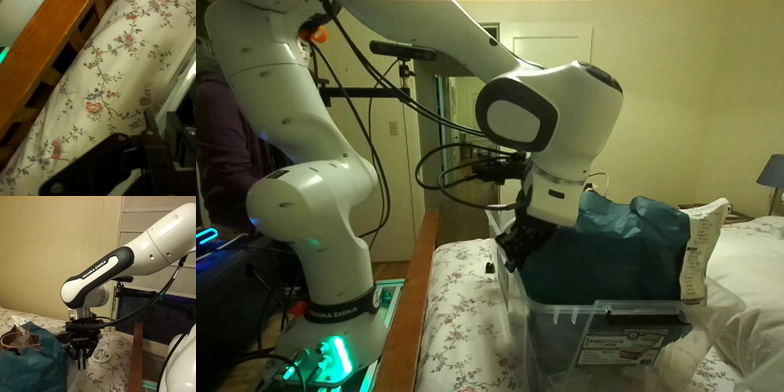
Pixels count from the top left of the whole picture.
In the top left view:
> Of the wooden rail @ (27, 76) and the floral bedspread @ (112, 73), which has the smaller depth?
Weighing the wooden rail @ (27, 76) against the floral bedspread @ (112, 73) for camera distance, the nearer is the wooden rail.
> Please tell me the depth of the point at (19, 34) as seen from the camera. Report lengths in centimetres.
The camera sees the point at (19, 34) at a depth of 36.6 centimeters.
> Tell me the distance from the viewpoint to the point at (26, 166). Report lengths in centimetres.
In this image, the depth of the point at (26, 166) is roughly 46.1 centimeters.
> Tell me the distance between the camera and the point at (97, 139). Report lengths in centimetres.
The point at (97, 139) lies at roughly 44.0 centimeters from the camera.
> What's the z-distance of the point at (107, 44) from the camera (centimetres)?
The camera's distance to the point at (107, 44) comes out to 46.4 centimeters.
> What is the distance between the camera and the point at (21, 28) (centimetres)?
The z-distance from the camera to the point at (21, 28) is 36.1 centimeters.
